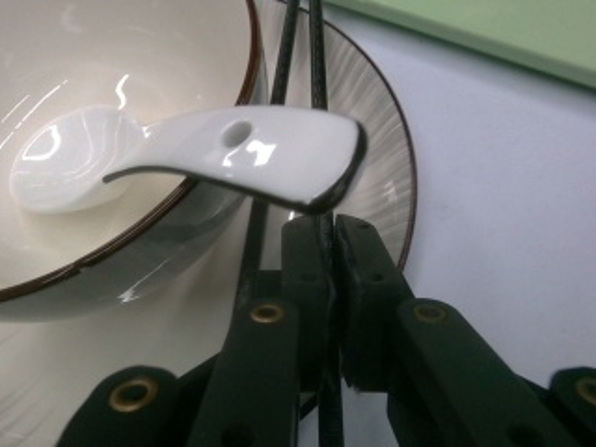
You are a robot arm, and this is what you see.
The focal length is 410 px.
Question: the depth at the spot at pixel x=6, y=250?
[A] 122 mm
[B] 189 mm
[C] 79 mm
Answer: A

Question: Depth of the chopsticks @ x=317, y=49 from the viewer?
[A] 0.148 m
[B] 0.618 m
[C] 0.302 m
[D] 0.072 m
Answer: A

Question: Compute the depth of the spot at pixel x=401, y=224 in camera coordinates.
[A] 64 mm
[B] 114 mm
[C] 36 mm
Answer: B

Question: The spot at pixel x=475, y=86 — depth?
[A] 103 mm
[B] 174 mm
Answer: B

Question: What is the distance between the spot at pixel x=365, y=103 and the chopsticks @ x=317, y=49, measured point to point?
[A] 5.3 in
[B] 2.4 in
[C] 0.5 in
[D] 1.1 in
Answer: D

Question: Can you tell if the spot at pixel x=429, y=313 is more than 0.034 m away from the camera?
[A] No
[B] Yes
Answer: B

